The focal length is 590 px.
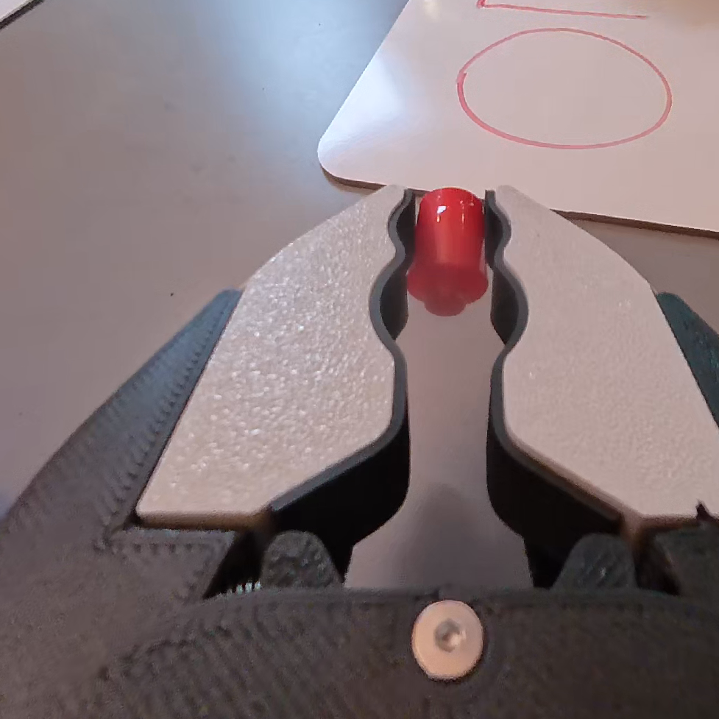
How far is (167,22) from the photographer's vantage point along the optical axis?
1.056 feet

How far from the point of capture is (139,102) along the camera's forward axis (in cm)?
28.9

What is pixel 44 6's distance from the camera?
1.185ft

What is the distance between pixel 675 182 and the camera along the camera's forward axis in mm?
188

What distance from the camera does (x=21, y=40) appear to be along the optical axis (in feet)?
1.131

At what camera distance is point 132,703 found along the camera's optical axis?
2.20 inches

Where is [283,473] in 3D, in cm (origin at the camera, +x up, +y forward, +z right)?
(-1.2, 7.4, -0.7)

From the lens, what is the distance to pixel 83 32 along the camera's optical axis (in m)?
0.335

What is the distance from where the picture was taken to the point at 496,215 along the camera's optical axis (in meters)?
0.112

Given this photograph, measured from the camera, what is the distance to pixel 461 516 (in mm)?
163

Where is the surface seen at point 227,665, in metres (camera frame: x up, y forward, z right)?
(-0.023, 0.057, -0.009)

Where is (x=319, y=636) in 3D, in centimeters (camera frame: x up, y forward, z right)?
(-2.2, 5.7, -0.2)
